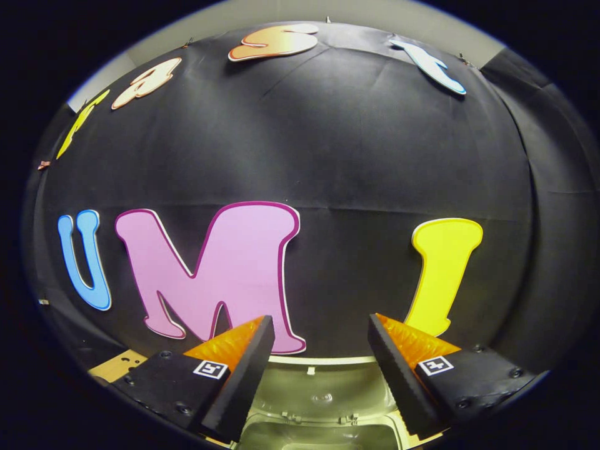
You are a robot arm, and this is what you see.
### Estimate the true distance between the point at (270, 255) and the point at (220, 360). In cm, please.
20 cm.

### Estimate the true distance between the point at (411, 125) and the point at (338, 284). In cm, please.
30 cm.

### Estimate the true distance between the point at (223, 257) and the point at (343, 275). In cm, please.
17 cm.

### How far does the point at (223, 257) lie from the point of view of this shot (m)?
0.27 m.

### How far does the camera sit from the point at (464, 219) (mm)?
252 mm.

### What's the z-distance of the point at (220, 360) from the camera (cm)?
7 cm.

